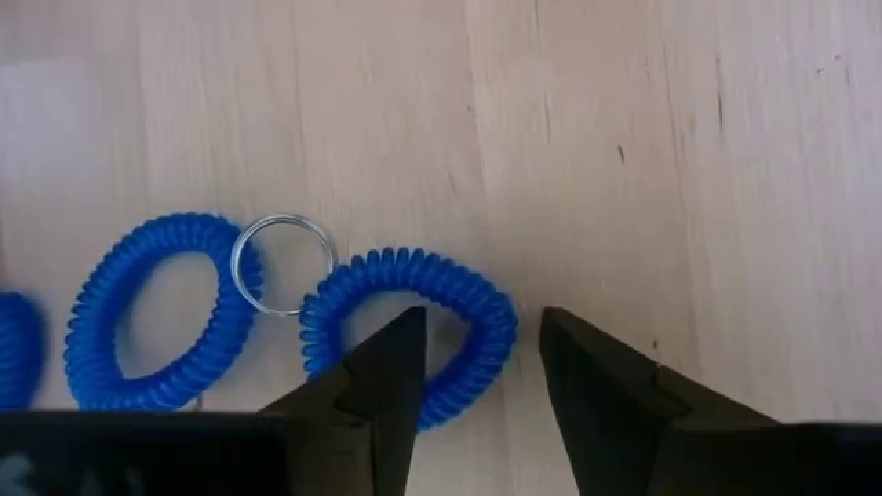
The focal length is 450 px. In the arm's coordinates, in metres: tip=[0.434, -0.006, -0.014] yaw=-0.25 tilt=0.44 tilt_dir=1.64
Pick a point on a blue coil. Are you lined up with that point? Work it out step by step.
Blue coil: at (463, 292)
Where the gripper would land: (486, 330)
Offset right in the image ≈ -0.003 m
Offset up in the image ≈ 0.009 m
Image right, in the arm's axes = (cos(yaw), sin(yaw)) = (cos(-0.25), sin(-0.25)) = (0.969, -0.247)
Image up, in the arm's axes = (-sin(yaw), cos(yaw)) = (0.247, 0.969)
Move = offset right * image right + offset up * image up = -0.003 * (0.969, -0.247) + 0.009 * (0.247, 0.969) = (-0.001, 0.009) m
Goal = tip + move = (0.434, -0.006) + (-0.001, 0.009) = (0.433, 0.003) m
Distance to move = sqrt((-0.001)^2 + 0.009^2) = 0.009 m
Lined up (within 0.02 m)? 0.009 < 0.02, so yes
